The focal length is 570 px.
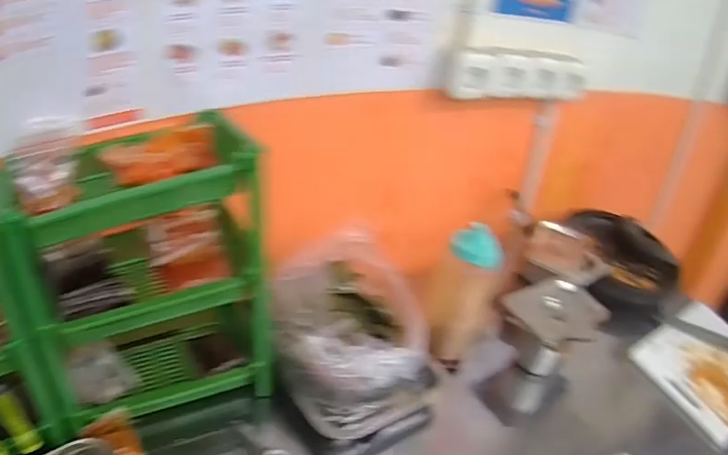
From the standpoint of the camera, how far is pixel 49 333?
554 millimetres

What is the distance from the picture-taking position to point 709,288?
1.842 meters

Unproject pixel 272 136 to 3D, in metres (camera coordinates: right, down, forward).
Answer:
(-0.135, -0.140, 0.843)

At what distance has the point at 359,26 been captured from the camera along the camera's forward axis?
2.617 ft

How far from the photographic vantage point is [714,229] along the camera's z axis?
67.18 inches

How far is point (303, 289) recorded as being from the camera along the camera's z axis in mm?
801

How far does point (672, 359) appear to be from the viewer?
36.66 inches

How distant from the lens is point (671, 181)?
1442 mm

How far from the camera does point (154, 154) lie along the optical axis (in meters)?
0.655

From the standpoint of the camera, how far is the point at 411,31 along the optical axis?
844mm
